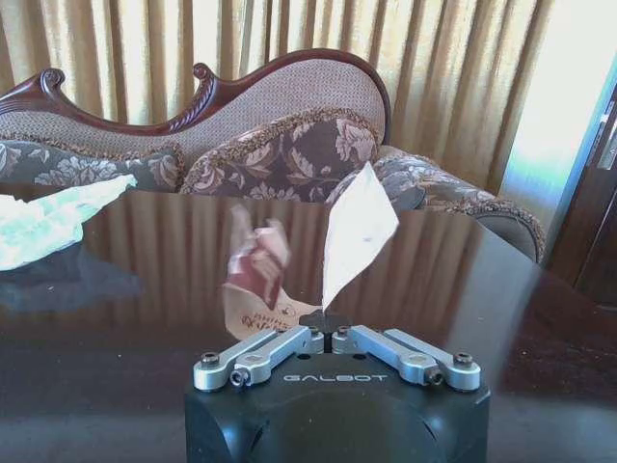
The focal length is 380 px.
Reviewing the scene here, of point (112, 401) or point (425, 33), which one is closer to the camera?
point (112, 401)

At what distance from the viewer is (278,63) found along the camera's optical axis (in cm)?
152.8

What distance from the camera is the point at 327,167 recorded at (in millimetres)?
1374

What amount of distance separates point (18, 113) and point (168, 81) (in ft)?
2.43

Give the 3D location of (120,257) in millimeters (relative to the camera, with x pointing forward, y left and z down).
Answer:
(309, 152, 19)

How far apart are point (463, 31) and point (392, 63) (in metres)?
0.42

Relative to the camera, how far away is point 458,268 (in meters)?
0.37

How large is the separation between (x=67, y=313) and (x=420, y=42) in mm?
2271

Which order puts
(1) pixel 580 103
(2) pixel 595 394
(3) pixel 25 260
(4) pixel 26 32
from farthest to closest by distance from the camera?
1. (4) pixel 26 32
2. (1) pixel 580 103
3. (3) pixel 25 260
4. (2) pixel 595 394

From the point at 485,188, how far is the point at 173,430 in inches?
100.90

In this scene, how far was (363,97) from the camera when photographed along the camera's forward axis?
60.66 inches

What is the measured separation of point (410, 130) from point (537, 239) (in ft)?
4.78

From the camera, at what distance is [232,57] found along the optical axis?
6.400ft

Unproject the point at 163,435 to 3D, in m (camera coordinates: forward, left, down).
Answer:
(0.171, 0.064, 0.092)

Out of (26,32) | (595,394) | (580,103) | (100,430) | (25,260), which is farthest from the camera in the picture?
(26,32)

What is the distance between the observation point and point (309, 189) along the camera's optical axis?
1.38 m

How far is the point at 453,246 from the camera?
0.42 meters

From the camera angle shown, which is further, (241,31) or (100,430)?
(241,31)

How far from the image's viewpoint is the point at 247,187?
1353 mm

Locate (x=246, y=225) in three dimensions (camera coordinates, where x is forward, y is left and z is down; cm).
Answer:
(40.9, 6.3, -1.0)

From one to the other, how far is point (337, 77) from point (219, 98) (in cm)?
49.2

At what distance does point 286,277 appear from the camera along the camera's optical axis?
312mm
